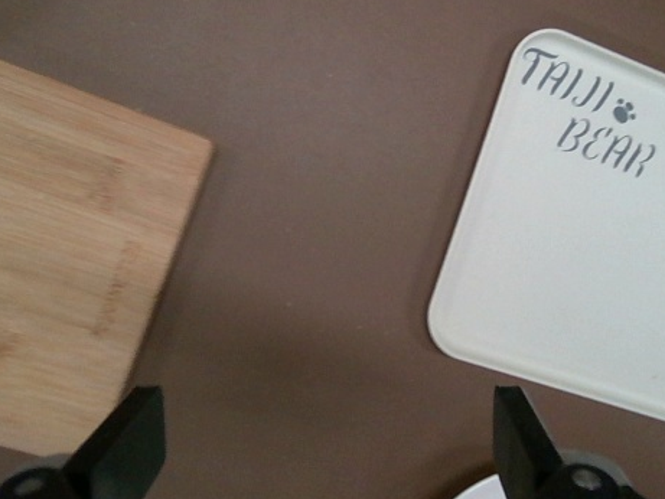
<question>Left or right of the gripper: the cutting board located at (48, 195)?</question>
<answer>Left.</answer>
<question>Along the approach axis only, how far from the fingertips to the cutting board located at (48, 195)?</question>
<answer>About 0.211 m.</answer>
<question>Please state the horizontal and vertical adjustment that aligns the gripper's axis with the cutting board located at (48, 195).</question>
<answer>0.202 m to the left; 0.038 m up.</answer>
